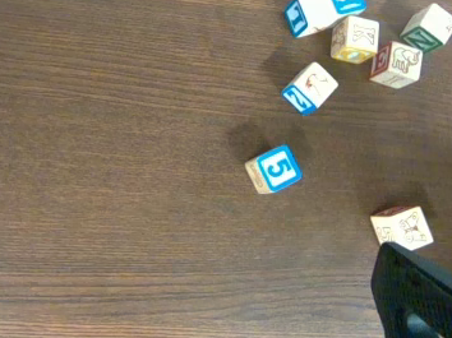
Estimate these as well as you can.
Give me the depth of the blue-and-white block at <313, 84>. No need to be exact.
=> Around 35cm.
With the gripper opened to 2.9cm, will the blue-and-white block at <313, 84> fit between the fingers? Write 1 for yes and 0 for no.
=> 0
